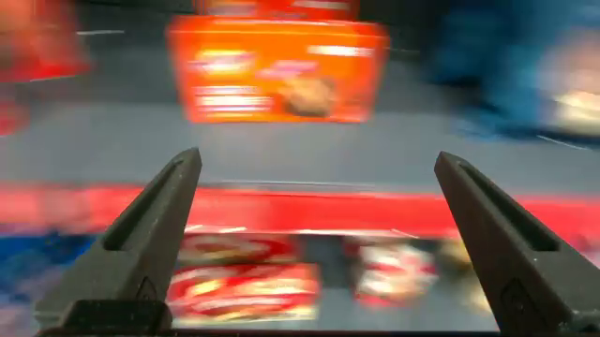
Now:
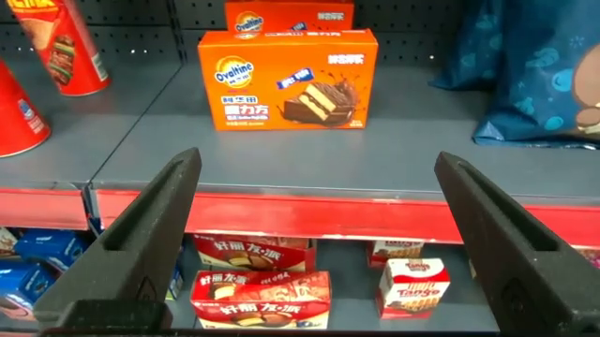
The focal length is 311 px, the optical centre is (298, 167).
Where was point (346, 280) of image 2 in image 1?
[327, 270]
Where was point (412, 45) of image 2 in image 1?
[396, 37]
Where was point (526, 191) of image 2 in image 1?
[509, 185]
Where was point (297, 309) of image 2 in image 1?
[281, 301]
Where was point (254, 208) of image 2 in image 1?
[246, 204]
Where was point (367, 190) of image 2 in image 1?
[360, 185]
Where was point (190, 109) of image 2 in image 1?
[170, 99]
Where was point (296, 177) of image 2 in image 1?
[289, 172]
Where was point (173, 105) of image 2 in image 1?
[151, 94]
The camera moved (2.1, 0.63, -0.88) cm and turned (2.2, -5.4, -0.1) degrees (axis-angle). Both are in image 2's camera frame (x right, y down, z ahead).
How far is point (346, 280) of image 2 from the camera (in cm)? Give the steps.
In image 1: (327, 270)
Lens distortion: small
With the camera's turn undone = (327, 270) rotated by (-2.2, 5.4, 0.1) degrees = (357, 285)
Disparity in x = 357 - 346 = 11 px
Pixels from centre = 357 - 298 = 59 px
Depth = (focal length * move right - pixels from centre * move ahead) / disparity = (311 * 2.1 - 59 * (-0.88)) / 11 = (653.1 - (-51.92)) / 11 = 705.02 / 11 = 64.1 cm
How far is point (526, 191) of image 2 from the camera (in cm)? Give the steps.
In image 1: (509, 185)
Lens distortion: small
With the camera's turn undone = (509, 185) rotated by (-2.2, 5.4, 0.1) degrees = (556, 199)
Disparity in x = 556 - 526 = 30 px
Pixels from centre = 556 - 298 = 258 px
Depth = (focal length * move right - pixels from centre * move ahead) / disparity = (311 * 2.1 - 258 * (-0.88)) / 30 = (653.1 - (-227.04)) / 30 = 880.14 / 30 = 29.3 cm
